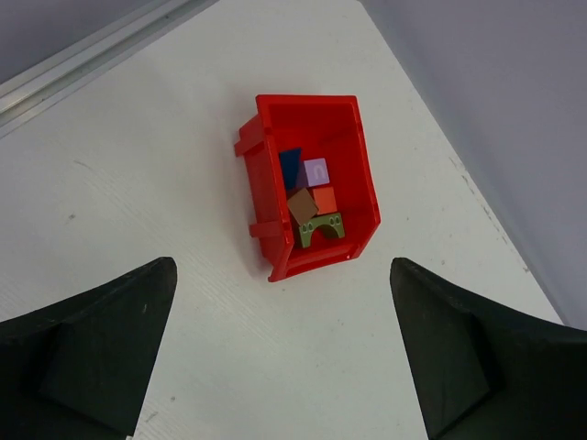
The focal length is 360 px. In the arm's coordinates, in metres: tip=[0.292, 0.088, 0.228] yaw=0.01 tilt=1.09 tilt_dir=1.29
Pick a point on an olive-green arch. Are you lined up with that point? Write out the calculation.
Olive-green arch: at (321, 227)
Going straight down, the gripper lands at: (170, 282)
Offset right in the image ≈ 0.158 m
Offset up in the image ≈ 0.063 m
Image right, in the arm's axes = (cos(yaw), sin(yaw)) = (cos(0.01), sin(0.01)) = (1.000, 0.010)
Image up, in the arm's axes = (-sin(yaw), cos(yaw)) = (-0.010, 1.000)
Move = offset right * image right + offset up * image up = 0.158 * (1.000, 0.010) + 0.063 * (-0.010, 1.000) = (0.157, 0.065) m
Target = tip + move = (0.292, 0.088) + (0.157, 0.065) = (0.449, 0.153) m
Distance to move = sqrt(0.157^2 + 0.065^2) = 0.170 m
Lined up (within 0.02 m)? 0.170 >= 0.02, so no
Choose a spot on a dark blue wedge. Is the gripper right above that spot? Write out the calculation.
Dark blue wedge: at (290, 167)
Going straight down, the gripper lands at: (170, 282)
Offset right in the image ≈ 0.112 m
Offset up in the image ≈ 0.126 m
Image right, in the arm's axes = (cos(yaw), sin(yaw)) = (cos(0.01), sin(0.01)) = (1.000, 0.010)
Image up, in the arm's axes = (-sin(yaw), cos(yaw)) = (-0.010, 1.000)
Move = offset right * image right + offset up * image up = 0.112 * (1.000, 0.010) + 0.126 * (-0.010, 1.000) = (0.111, 0.127) m
Target = tip + move = (0.292, 0.088) + (0.111, 0.127) = (0.403, 0.215) m
Distance to move = sqrt(0.111^2 + 0.127^2) = 0.169 m
Lined up (within 0.02 m)? 0.169 >= 0.02, so no
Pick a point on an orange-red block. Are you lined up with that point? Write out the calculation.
Orange-red block: at (325, 199)
Going straight down, the gripper lands at: (170, 282)
Offset right in the image ≈ 0.156 m
Offset up in the image ≈ 0.094 m
Image right, in the arm's axes = (cos(yaw), sin(yaw)) = (cos(0.01), sin(0.01)) = (1.000, 0.010)
Image up, in the arm's axes = (-sin(yaw), cos(yaw)) = (-0.010, 1.000)
Move = offset right * image right + offset up * image up = 0.156 * (1.000, 0.010) + 0.094 * (-0.010, 1.000) = (0.155, 0.096) m
Target = tip + move = (0.292, 0.088) + (0.155, 0.096) = (0.447, 0.184) m
Distance to move = sqrt(0.155^2 + 0.096^2) = 0.182 m
Lined up (within 0.02 m)? 0.182 >= 0.02, so no
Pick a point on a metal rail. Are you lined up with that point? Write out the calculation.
Metal rail: at (92, 60)
Going straight down, the gripper lands at: (170, 282)
Offset right in the image ≈ -0.086 m
Offset up in the image ≈ 0.202 m
Image right, in the arm's axes = (cos(yaw), sin(yaw)) = (cos(0.01), sin(0.01)) = (1.000, 0.010)
Image up, in the arm's axes = (-sin(yaw), cos(yaw)) = (-0.010, 1.000)
Move = offset right * image right + offset up * image up = -0.086 * (1.000, 0.010) + 0.202 * (-0.010, 1.000) = (-0.088, 0.201) m
Target = tip + move = (0.292, 0.088) + (-0.088, 0.201) = (0.204, 0.289) m
Distance to move = sqrt((-0.088)^2 + 0.201^2) = 0.219 m
Lined up (within 0.02 m)? 0.219 >= 0.02, so no
